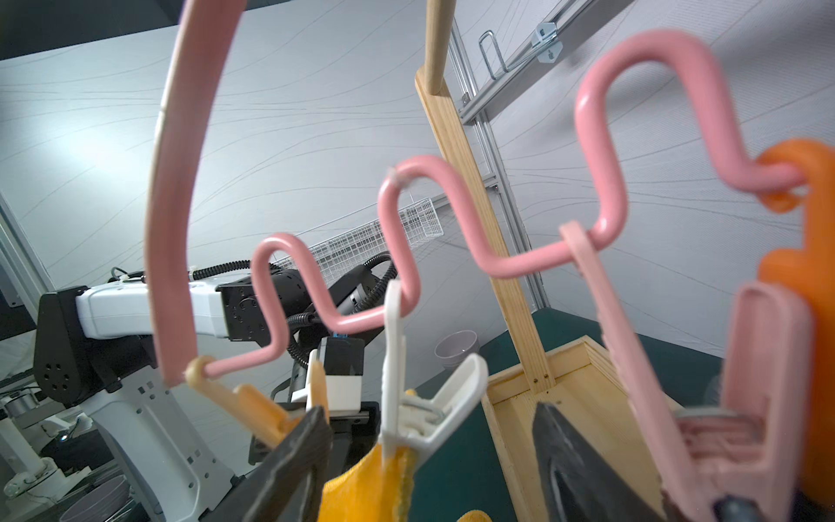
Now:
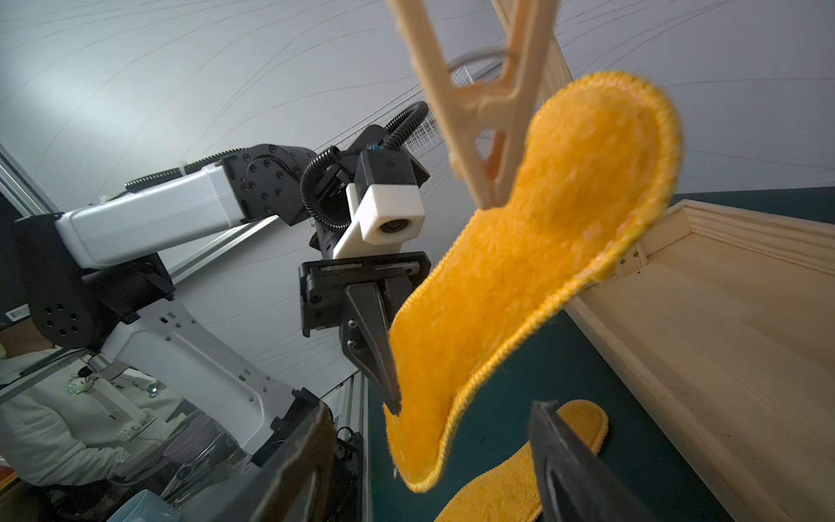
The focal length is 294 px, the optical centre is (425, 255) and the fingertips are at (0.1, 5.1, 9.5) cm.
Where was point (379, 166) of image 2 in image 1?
[332, 355]
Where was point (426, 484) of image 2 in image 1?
out of view
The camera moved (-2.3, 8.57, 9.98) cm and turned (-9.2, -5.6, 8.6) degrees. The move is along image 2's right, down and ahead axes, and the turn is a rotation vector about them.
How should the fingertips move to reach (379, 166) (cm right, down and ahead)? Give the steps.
In image 1: (332, 355)
Lens distortion: small, but non-square pixels can throw off triangulation
Depth by eye ≈ 17.5 cm
Right of the camera ≈ -2.8 cm
Down from the camera ≈ -4.9 cm
From the fingertips = (right, down, depth) - fingertips = (-2.8, -4.9, 17.5) - (0.1, 5.1, 9.5) = (-2.9, -10.0, 8.0) cm
Between the fingers? no
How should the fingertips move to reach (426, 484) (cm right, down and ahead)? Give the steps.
In image 1: out of view, so can't triangulate
Depth by eye ≈ 13.1 cm
Right of the camera ≈ 0.0 cm
Down from the camera ≈ 9.6 cm
From the fingertips = (right, down, depth) - fingertips = (0.0, 9.6, 13.1) - (0.1, 5.1, 9.5) = (-0.1, 4.5, 3.6) cm
Between the fingers? no
